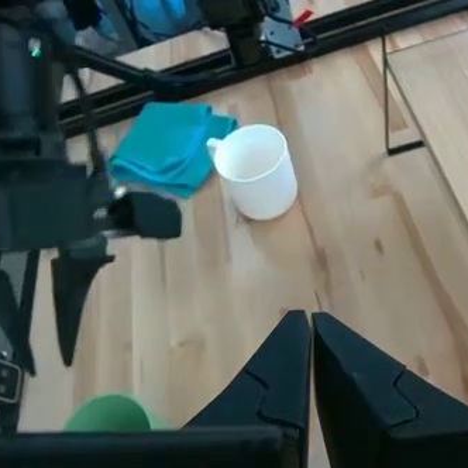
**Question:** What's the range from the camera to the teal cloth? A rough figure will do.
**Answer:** Looking through the camera, the teal cloth is about 665 mm away.

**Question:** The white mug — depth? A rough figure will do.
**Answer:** The camera is separated from the white mug by 556 mm.

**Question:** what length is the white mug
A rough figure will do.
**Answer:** End to end, the white mug spans about 113 mm.

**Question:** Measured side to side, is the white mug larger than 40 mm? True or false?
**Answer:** True

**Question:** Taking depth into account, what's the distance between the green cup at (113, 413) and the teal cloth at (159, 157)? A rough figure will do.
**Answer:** Going straight from the green cup at (113, 413) to the teal cloth at (159, 157) covers 395 mm.

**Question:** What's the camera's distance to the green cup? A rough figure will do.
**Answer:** From the lens, the green cup is about 381 mm away.

